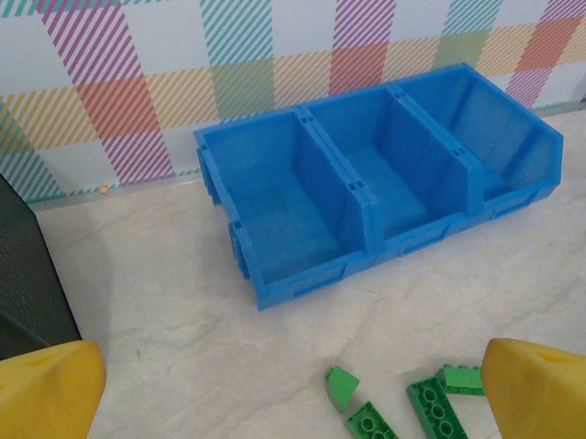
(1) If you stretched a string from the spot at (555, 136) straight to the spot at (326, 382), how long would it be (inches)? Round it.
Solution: 18 inches
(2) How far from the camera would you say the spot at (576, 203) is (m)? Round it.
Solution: 0.59 metres
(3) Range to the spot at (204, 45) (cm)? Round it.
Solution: 48 centimetres
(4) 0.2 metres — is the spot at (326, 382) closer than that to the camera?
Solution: no
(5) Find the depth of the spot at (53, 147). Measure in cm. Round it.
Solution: 53 centimetres
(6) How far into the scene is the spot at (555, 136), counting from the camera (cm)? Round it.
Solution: 51 centimetres
